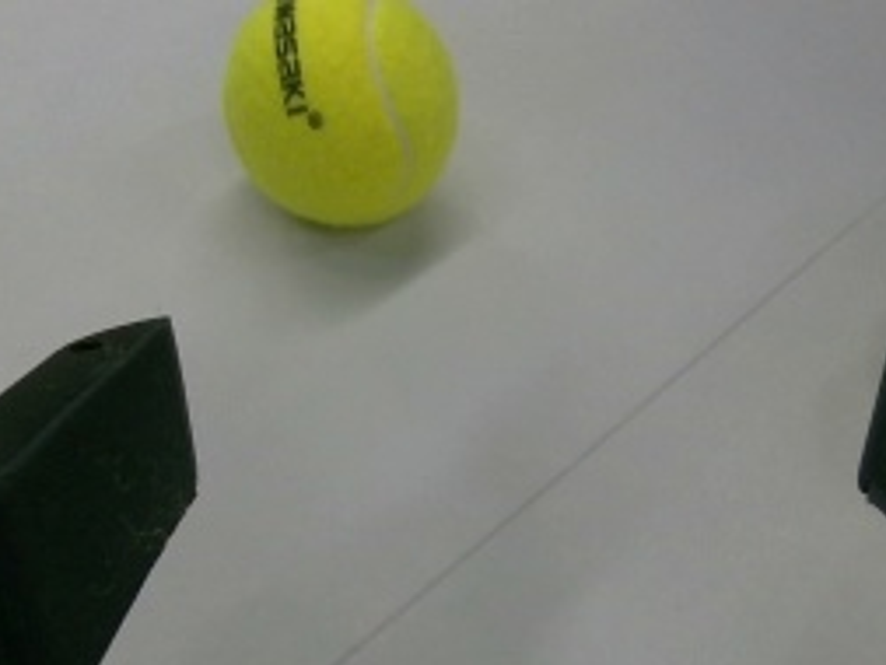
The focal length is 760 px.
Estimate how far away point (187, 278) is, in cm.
21.7
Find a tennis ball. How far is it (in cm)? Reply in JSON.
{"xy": [341, 89], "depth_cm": 18.6}
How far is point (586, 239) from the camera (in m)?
0.247
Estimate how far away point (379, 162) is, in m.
0.197
